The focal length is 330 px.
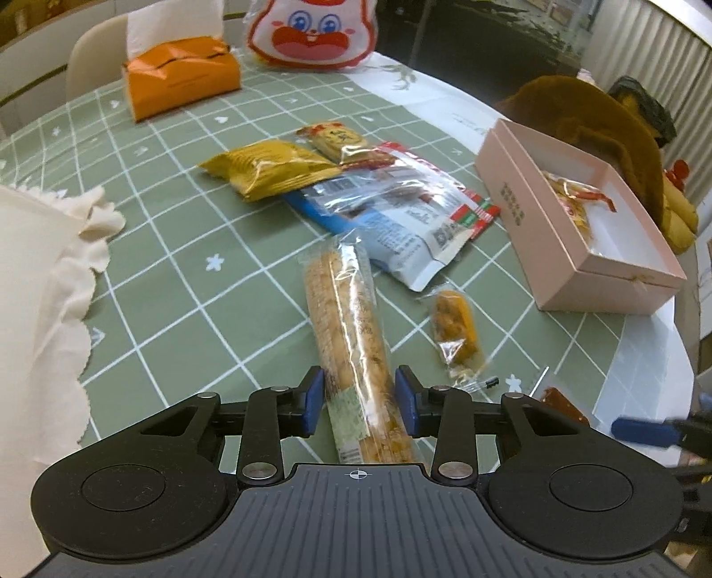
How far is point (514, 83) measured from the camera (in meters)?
1.55

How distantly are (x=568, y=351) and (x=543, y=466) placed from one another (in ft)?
0.68

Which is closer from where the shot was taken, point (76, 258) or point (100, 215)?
point (76, 258)

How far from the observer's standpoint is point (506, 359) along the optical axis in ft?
0.68

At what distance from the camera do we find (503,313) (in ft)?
0.75

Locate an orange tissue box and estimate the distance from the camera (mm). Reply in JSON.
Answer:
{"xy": [177, 87], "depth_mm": 307}

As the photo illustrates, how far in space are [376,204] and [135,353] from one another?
0.652ft

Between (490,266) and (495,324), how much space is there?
2.16 inches

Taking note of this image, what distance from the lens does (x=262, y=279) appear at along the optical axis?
212mm

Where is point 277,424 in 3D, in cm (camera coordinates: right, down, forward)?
(-2.1, 3.4, 8.0)

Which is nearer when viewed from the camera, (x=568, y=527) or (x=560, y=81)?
(x=568, y=527)

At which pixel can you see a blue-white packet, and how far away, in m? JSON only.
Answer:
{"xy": [392, 222], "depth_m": 0.240}

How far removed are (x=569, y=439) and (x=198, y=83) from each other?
0.47m

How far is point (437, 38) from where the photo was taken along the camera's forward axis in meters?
1.72

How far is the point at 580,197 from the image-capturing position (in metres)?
0.27

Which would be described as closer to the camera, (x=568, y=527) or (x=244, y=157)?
(x=568, y=527)

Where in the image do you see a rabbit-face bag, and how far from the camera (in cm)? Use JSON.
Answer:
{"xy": [311, 35], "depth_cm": 39.3}

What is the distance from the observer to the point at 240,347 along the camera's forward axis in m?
0.18

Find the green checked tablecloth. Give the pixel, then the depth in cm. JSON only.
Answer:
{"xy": [177, 289], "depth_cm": 19.6}

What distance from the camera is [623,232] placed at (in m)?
0.31

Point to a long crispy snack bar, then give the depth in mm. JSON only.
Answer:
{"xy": [347, 311], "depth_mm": 153}

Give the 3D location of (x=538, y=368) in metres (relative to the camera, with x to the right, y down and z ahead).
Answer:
(0.130, 0.053, 0.209)

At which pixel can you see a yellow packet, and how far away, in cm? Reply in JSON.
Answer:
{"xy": [266, 171], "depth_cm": 22.2}
